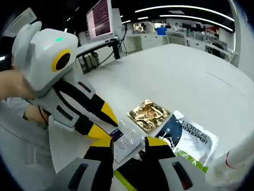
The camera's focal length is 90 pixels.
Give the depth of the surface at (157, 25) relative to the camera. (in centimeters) 394.0
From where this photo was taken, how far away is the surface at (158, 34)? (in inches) 81.1
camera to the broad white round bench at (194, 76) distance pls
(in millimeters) 254
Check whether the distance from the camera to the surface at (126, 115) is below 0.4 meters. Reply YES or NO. YES
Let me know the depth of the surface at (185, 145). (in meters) 0.106
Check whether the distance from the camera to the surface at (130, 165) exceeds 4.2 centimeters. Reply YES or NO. YES
